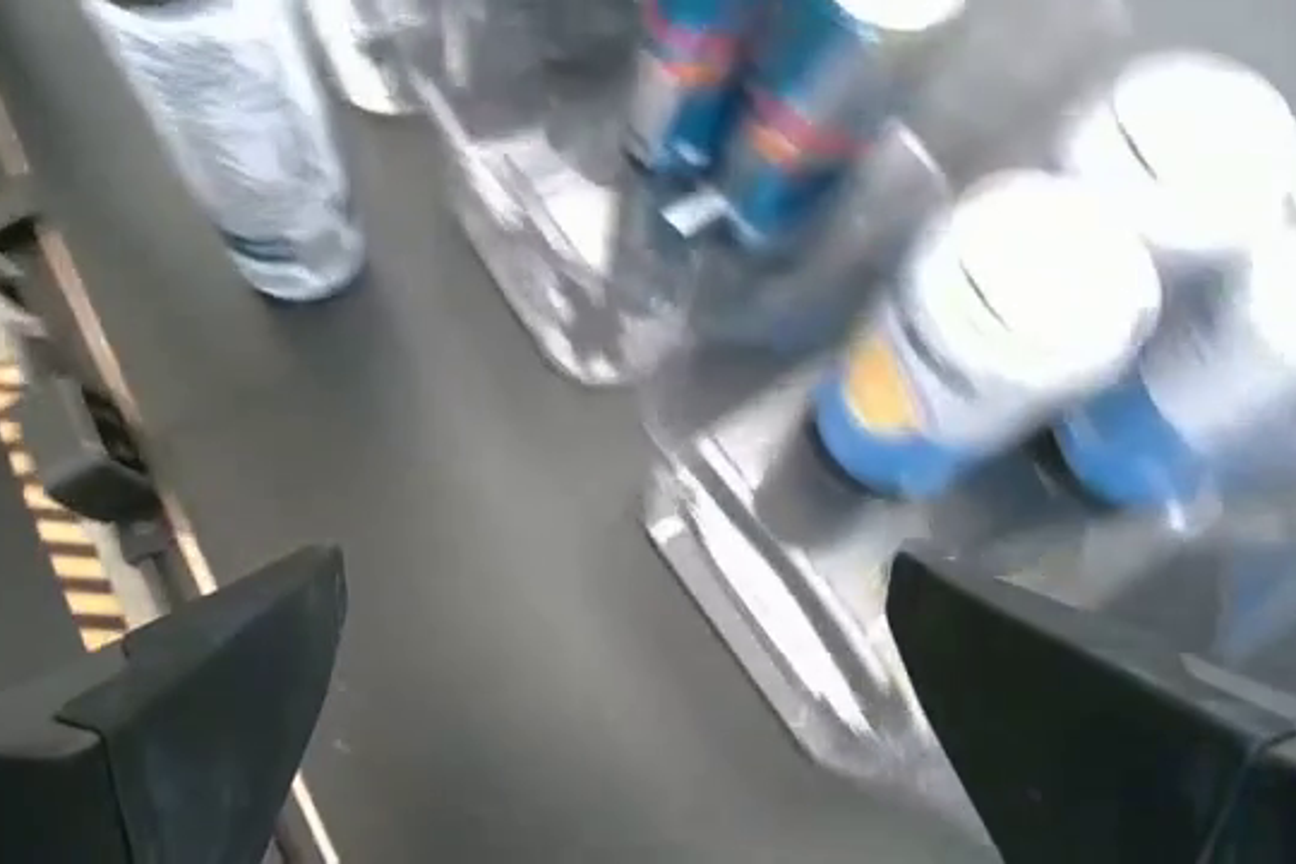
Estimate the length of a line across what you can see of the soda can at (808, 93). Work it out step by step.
Physical size ≈ 5.7 cm
Opposite edges: (756, 59), (877, 138)
Size in the image = √((877 − 756)² + (138 − 59)²) = 145 px
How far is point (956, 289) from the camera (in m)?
0.229
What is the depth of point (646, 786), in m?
0.295
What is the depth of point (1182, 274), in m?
0.259
